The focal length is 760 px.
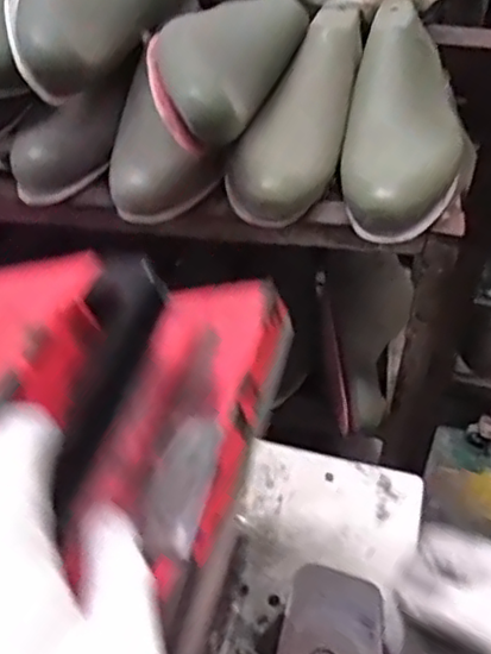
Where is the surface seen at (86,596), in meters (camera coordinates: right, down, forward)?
(-0.058, 0.097, 0.278)

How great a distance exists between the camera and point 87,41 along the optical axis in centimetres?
53.7

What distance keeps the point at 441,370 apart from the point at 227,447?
1.268 m

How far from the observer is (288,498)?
2.119ft

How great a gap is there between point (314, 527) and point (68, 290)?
0.342 m

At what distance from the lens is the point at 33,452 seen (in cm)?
27.7

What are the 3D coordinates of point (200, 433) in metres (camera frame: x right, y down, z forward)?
(-0.023, 0.053, 0.386)

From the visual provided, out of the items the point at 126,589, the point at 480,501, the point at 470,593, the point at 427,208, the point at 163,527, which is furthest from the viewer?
the point at 480,501

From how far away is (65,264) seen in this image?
389mm

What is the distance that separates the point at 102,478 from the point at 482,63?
1.984ft

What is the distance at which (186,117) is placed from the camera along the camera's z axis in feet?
1.654

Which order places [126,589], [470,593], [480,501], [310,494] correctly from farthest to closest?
[480,501] → [310,494] → [470,593] → [126,589]

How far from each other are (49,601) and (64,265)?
0.182 metres

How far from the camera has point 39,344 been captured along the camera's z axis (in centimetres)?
35.4

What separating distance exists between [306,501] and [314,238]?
0.219 meters

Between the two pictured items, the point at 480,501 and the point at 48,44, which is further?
the point at 480,501

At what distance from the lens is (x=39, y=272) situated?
15.31 inches

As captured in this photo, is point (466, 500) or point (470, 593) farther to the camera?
point (466, 500)

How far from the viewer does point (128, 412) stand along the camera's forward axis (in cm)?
39.2

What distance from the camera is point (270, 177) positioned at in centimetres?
56.1

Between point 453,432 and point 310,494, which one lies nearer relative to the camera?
point 310,494

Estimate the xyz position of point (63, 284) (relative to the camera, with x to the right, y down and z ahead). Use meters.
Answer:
(-0.092, -0.021, 0.377)

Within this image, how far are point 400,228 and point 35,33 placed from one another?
29.9 cm
